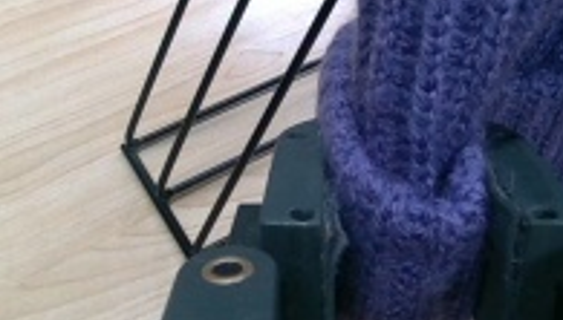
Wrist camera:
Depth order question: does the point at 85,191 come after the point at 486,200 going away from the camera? yep
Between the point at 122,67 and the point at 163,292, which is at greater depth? point at 122,67
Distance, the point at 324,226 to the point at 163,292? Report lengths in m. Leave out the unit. 0.175
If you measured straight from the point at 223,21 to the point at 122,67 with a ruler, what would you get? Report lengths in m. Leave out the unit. 0.057
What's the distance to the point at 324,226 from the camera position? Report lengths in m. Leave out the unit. 0.077
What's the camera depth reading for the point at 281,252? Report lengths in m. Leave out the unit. 0.075
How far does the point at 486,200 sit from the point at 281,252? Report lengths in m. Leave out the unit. 0.027
